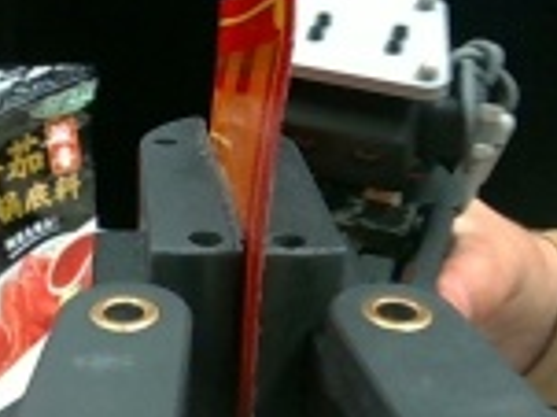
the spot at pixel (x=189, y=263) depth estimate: 9 centimeters
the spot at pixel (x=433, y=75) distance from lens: 22 centimeters
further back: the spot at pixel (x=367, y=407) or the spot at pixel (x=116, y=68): the spot at pixel (x=116, y=68)
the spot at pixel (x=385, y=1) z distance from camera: 23 centimeters
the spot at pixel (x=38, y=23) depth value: 121 centimeters
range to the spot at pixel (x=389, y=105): 23 centimeters
